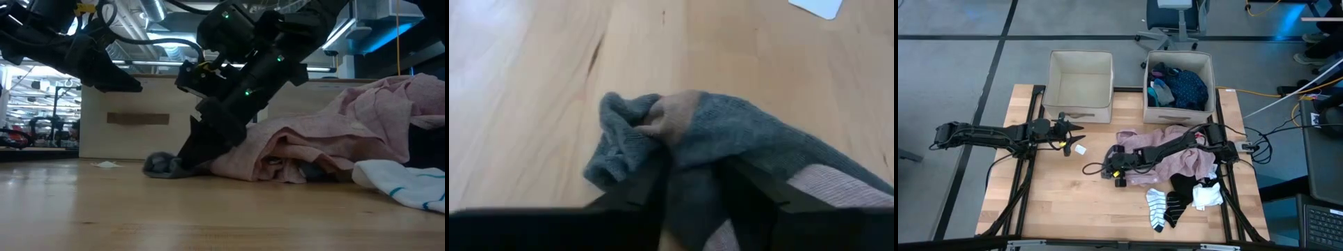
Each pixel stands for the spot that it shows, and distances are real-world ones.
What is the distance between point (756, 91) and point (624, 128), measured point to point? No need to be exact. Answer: 3 in
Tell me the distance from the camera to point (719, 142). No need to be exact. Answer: Estimated at 4 in.
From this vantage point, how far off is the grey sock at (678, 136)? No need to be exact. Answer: Estimated at 4 in.
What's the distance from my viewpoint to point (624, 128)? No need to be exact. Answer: Roughly 4 in from the viewpoint.
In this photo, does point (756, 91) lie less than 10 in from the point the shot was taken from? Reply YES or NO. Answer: YES.
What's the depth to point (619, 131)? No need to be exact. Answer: 4 in from the camera.
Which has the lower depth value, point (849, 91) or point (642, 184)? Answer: point (642, 184)
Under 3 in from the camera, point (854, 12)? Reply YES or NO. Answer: NO.
